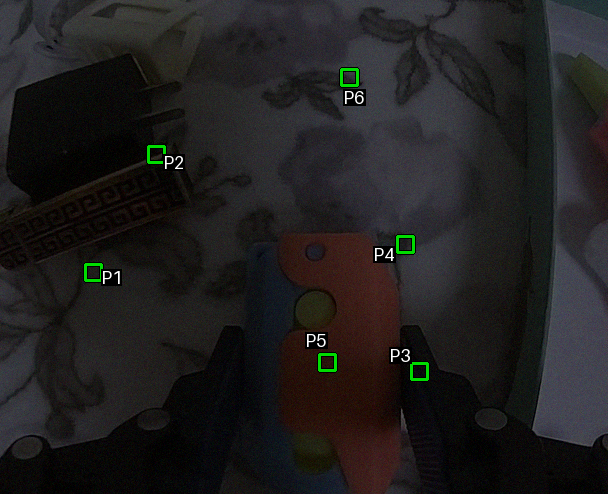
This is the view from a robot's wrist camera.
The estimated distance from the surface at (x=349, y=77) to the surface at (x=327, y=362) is 4 in.
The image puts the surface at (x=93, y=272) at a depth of 6 in.
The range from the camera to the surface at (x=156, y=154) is 5 in.
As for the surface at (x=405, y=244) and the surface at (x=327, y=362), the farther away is the surface at (x=405, y=244).
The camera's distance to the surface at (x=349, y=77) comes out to 6 in.
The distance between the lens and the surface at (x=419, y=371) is 4 in.
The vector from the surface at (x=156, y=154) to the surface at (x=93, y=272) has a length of 2 in.
